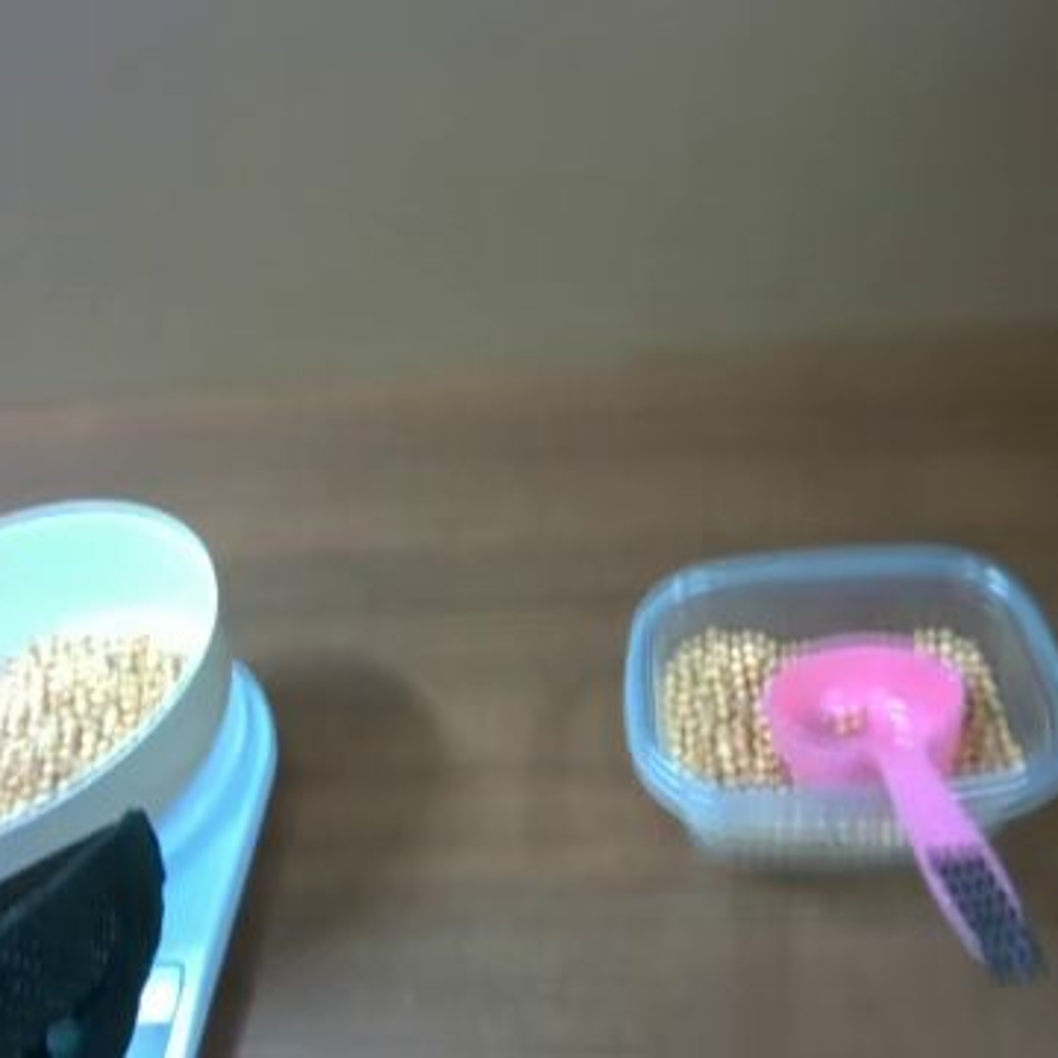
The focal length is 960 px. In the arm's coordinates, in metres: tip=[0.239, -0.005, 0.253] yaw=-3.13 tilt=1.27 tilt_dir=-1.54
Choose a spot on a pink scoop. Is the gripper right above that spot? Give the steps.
Pink scoop: pixel (862, 700)
Going straight down, the gripper lands: below the image
Gap right in the image: about 0.079 m
Gap up in the image: about 0.192 m
Image right, in the arm's axes = (cos(yaw), sin(yaw)) = (cos(-3.13), sin(-3.13)) = (-1.000, -0.012)
Image up, in the arm's axes = (-sin(yaw), cos(yaw)) = (0.012, -1.000)
Move = gap right * image right + gap up * image up = 0.079 * (-1.000, -0.012) + 0.192 * (0.012, -1.000) = (-0.077, -0.193) m
Goal = tip + move = (0.239, -0.005) + (-0.077, -0.193) = (0.162, -0.198) m
Distance to move = sqrt((-0.077)^2 + (-0.193)^2) = 0.208 m
Lined up (within 0.02 m)? 0.208 >= 0.02, so no
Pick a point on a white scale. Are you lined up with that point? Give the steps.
White scale: pixel (210, 824)
Going straight down, the gripper lands: below the image
Gap right in the image: about -0.183 m
Gap up in the image: about 0.153 m
Image right, in the arm's axes = (cos(yaw), sin(yaw)) = (cos(-3.13), sin(-3.13)) = (-1.000, -0.012)
Image up, in the arm's axes = (-sin(yaw), cos(yaw)) = (0.012, -1.000)
Move = gap right * image right + gap up * image up = -0.183 * (-1.000, -0.012) + 0.153 * (0.012, -1.000) = (0.185, -0.151) m
Goal = tip + move = (0.239, -0.005) + (0.185, -0.151) = (0.424, -0.156) m
Distance to move = sqrt(0.185^2 + (-0.151)^2) = 0.239 m
Lined up (within 0.02 m)? 0.239 >= 0.02, so no
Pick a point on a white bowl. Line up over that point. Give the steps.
White bowl: pixel (66, 568)
Going straight down, the gripper lands: below the image
Gap right in the image: about -0.263 m
Gap up in the image: about 0.252 m
Image right, in the arm's axes = (cos(yaw), sin(yaw)) = (cos(-3.13), sin(-3.13)) = (-1.000, -0.012)
Image up, in the arm's axes = (-sin(yaw), cos(yaw)) = (0.012, -1.000)
Move = gap right * image right + gap up * image up = -0.263 * (-1.000, -0.012) + 0.252 * (0.012, -1.000) = (0.266, -0.249) m
Goal = tip + move = (0.239, -0.005) + (0.266, -0.249) = (0.505, -0.254) m
Distance to move = sqrt(0.266^2 + (-0.249)^2) = 0.364 m
Lined up to begin with (within 0.02 m)? 0.364 >= 0.02, so no
